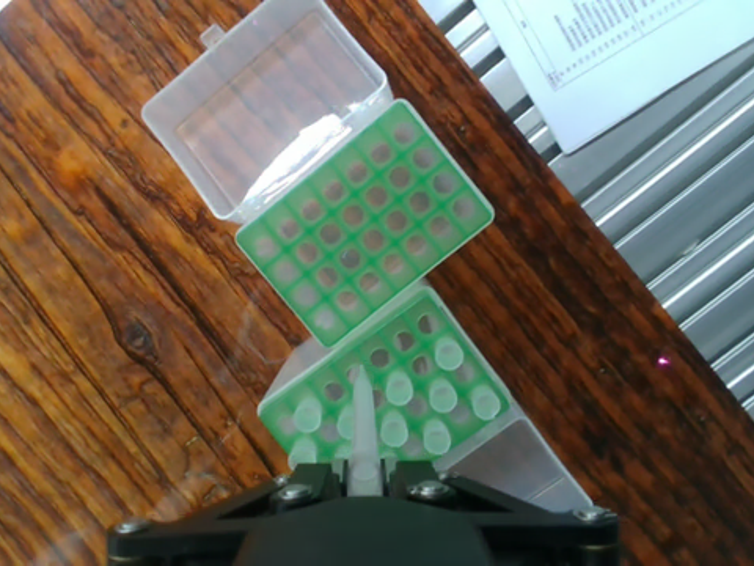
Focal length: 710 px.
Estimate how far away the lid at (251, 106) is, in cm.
43.9
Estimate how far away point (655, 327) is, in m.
0.53
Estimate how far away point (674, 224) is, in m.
0.53
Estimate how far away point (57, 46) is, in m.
0.52
